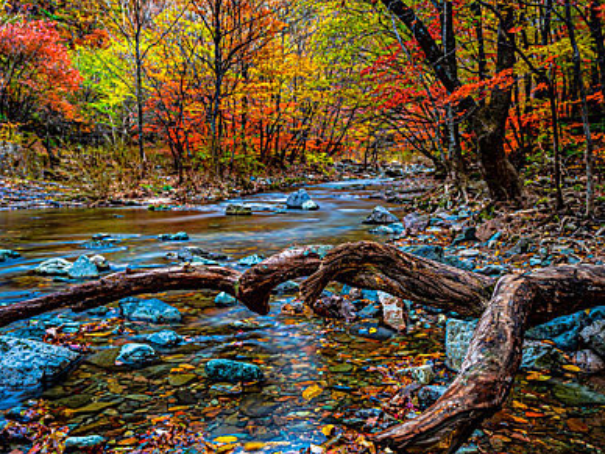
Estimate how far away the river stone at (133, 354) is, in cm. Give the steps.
Opposite edges: (115, 357), (157, 357)
Actual span ≈ 30.9 cm
Span in pixels = 157 − 115 = 42 px
Focal length ≈ 390 px
Distance = focal length × actual span / span in pixels = 390 × 30.9 / 42 = 286.9 cm
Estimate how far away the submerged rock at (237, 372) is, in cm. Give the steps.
Opposite edges: (204, 368), (263, 374)
Actual span ≈ 39.6 cm
Span in pixels = √((263 − 204)² + (374 − 368)²) = 59 px
Distance = focal length × actual span / span in pixels = 390 × 39.6 / 59 = 261.8 cm
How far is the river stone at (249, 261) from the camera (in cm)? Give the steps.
Opposite edges: (239, 265), (262, 256)
Actual span ≈ 35.8 cm
Span in pixels = √((262 − 239)² + (265 − 256)²) = 25 px
Distance = focal length × actual span / span in pixels = 390 × 35.8 / 25 = 558.5 cm
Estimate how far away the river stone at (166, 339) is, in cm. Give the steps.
Opposite edges: (144, 339), (182, 339)
Actual span ≈ 30.8 cm
Span in pixels = 182 − 144 = 38 px
Distance = focal length × actual span / span in pixels = 390 × 30.8 / 38 = 316.1 cm
